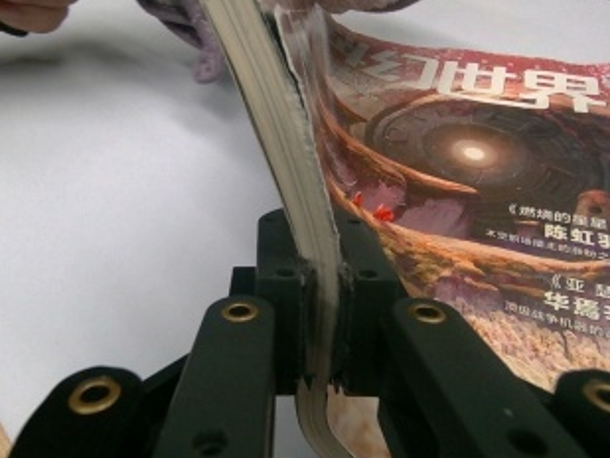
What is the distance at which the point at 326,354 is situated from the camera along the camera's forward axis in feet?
0.277

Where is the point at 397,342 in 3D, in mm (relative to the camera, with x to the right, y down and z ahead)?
(15, 18, 71)

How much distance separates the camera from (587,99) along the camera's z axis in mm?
257

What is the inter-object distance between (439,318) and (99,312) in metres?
0.124

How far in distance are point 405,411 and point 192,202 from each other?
140 millimetres

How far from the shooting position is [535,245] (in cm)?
17.7

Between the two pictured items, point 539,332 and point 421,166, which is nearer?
point 539,332

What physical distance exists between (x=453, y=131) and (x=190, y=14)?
144mm

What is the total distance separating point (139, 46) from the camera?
28.0cm

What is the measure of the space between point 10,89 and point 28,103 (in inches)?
0.89

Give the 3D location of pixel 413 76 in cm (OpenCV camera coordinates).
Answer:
(6.4, -9.1, 26.1)

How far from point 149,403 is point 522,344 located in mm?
123

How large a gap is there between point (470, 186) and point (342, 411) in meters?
0.137

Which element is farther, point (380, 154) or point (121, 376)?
point (380, 154)

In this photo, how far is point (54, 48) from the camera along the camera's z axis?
0.277 meters

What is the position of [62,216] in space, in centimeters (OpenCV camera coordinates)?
(-10.5, -0.6, 17.8)

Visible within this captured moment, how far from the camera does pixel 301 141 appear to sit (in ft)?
0.252

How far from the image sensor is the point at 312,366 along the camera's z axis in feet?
0.281

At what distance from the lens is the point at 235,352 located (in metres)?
0.062

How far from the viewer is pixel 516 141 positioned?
0.223 metres

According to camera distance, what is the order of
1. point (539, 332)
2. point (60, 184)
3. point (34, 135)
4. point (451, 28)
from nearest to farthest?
point (539, 332) < point (60, 184) < point (34, 135) < point (451, 28)

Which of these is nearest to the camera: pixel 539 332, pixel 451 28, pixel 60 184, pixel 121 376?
pixel 121 376

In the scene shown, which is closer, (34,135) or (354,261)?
(354,261)
